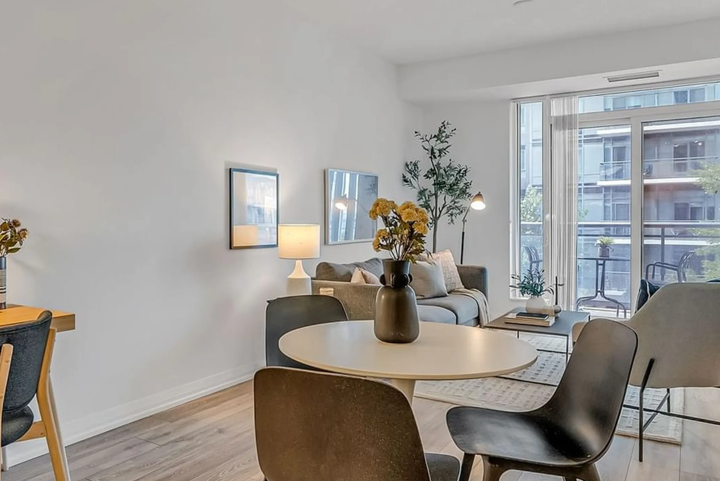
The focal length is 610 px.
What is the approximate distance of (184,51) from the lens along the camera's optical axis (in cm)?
379

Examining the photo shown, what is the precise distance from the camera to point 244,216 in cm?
434

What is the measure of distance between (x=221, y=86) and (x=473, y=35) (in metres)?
2.60

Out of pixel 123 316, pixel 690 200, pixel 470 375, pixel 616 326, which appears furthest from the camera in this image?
pixel 690 200

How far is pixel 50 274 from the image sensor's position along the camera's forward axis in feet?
9.72

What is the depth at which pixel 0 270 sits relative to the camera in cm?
253

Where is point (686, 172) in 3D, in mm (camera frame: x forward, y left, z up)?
(6220, -3123, 666)

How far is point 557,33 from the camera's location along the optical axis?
220 inches

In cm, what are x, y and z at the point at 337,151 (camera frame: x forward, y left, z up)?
(555, 23, 82)

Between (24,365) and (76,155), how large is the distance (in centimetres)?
145

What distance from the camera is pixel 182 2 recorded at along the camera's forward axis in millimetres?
3761

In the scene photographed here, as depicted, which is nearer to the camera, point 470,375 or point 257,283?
point 470,375

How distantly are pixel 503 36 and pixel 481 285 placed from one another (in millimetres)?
2348

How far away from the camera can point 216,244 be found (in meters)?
4.10

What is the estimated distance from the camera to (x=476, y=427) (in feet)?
7.02

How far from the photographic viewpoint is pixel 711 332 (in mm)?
3196

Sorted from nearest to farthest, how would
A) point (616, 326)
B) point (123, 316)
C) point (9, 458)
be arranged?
point (616, 326) → point (9, 458) → point (123, 316)

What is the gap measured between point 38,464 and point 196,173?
1.93 m

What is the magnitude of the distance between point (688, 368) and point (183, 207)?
2.94m

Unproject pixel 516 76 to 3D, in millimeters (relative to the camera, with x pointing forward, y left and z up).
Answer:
(6056, -1493, 1609)

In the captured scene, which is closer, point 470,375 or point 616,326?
point 470,375

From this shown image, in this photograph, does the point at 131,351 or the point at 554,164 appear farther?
the point at 554,164

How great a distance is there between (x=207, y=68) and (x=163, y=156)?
0.75 meters
